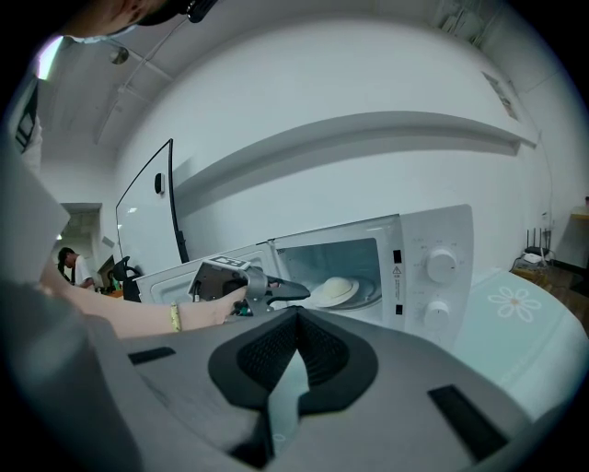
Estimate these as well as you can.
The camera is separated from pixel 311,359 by 8.1 centimetres.
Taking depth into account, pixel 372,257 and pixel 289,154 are 67.1 centimetres apart.
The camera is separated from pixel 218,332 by 6.3 centimetres.
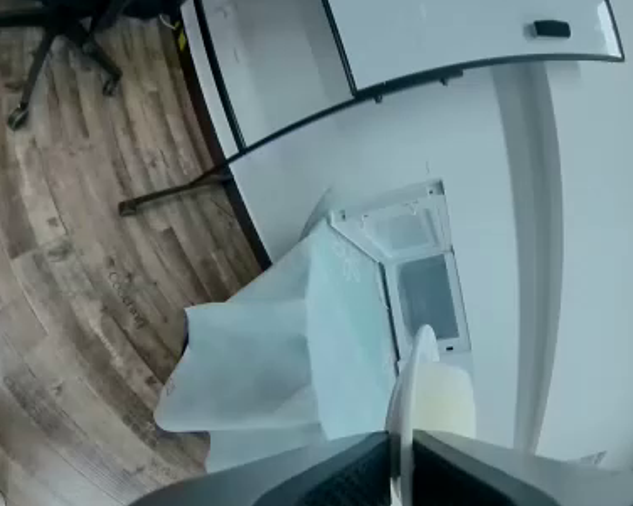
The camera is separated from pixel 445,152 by 94.3 centimetres.
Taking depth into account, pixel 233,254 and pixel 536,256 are 149.1 centimetres apart.
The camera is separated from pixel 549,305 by 89.2 centimetres.
